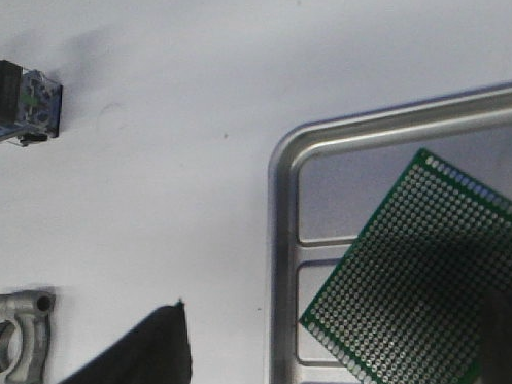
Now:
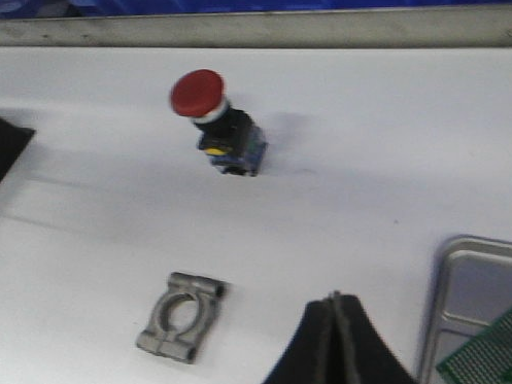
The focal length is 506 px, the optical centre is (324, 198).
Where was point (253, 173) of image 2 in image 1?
[55, 133]
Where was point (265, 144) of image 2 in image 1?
[60, 89]
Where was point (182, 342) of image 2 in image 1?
[14, 382]
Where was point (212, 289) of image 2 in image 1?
[31, 305]
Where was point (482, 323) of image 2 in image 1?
[348, 238]
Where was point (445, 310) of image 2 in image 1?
[300, 236]
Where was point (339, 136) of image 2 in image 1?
[138, 43]
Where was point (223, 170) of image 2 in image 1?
[19, 142]
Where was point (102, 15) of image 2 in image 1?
out of view
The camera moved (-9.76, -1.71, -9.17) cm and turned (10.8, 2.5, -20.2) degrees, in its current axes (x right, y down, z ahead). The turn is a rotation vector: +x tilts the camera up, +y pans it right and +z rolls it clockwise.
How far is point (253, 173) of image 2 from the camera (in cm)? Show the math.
Match in image 1: (55, 133)
Lens distortion: small
With the camera's turn undone = (55, 133) rotated by (-10.8, -2.5, 20.2) degrees = (56, 134)
Parallax in x = 56 − 253 = -197 px
Pixels from centre = 56 − 324 = -268 px
Depth = (focal length × move right − pixels from centre × move ahead) ÷ parallax = (506 × (-9.76) − (-268) × (-9.17)) ÷ (-197) = (-4938.56 − 2457.56) ÷ (-197) = -7396.12 ÷ (-197) = 37.5 cm
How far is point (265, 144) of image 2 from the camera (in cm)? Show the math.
Match in image 1: (60, 89)
Lens distortion: small
With the camera's turn undone = (60, 89) rotated by (-10.8, -2.5, 20.2) degrees = (80, 97)
Parallax in x = 80 − 265 = -185 px
Pixels from centre = 80 − 324 = -244 px
Depth = (focal length × move right − pixels from centre × move ahead) ÷ parallax = (506 × (-9.76) − (-244) × (-9.17)) ÷ (-185) = (-4938.56 − 2237.48) ÷ (-185) = -7176.04 ÷ (-185) = 38.8 cm
